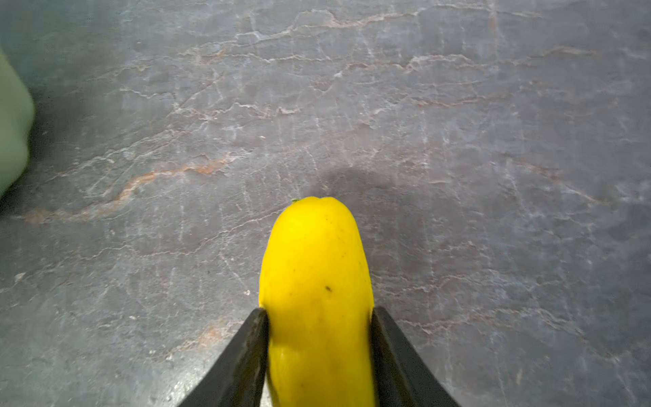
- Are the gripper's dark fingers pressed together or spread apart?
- Spread apart
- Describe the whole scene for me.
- A long, rounded yellow object sits between two black gripper fingers at the bottom of the view. Beneath it is a dark grey, stone-like surface with pale and brownish veins. Part of a smooth green object shows at the left edge.
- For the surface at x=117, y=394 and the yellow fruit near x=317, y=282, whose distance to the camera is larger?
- the surface at x=117, y=394
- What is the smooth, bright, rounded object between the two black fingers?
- A yellow fruit or vegetable, possibly a toy
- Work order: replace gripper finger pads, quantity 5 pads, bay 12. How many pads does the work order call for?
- 5 pads
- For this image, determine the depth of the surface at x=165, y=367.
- roughly 13.5 cm
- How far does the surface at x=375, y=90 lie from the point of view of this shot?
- roughly 15.5 cm
